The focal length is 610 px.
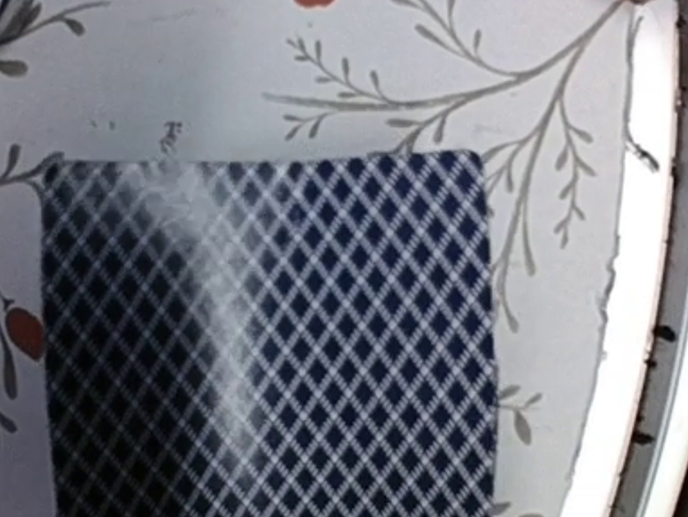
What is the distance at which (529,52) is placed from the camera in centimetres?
10.0

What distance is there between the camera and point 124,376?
0.227 feet

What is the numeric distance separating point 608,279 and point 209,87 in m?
0.076

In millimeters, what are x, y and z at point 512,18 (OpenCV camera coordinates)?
(30, -42, 99)

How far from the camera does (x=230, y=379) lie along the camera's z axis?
0.071 metres

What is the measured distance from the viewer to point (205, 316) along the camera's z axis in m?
0.071

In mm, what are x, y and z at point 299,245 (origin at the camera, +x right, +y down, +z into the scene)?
(-5, -2, 73)

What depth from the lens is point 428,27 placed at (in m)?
0.099

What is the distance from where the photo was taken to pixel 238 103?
0.325 ft

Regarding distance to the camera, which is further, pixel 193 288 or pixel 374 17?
pixel 374 17

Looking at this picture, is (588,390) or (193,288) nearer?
(193,288)

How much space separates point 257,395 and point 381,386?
15 mm

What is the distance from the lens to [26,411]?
9.9 cm

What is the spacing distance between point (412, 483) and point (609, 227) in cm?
5.7

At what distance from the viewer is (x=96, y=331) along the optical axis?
0.226ft

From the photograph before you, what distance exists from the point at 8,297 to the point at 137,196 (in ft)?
0.156

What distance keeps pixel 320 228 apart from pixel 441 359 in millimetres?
22

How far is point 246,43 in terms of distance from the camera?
9.9cm

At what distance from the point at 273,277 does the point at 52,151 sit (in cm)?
5.4

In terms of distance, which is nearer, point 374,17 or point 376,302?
point 376,302

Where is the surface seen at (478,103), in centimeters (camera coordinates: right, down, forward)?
(2.3, -2.6, 10.0)
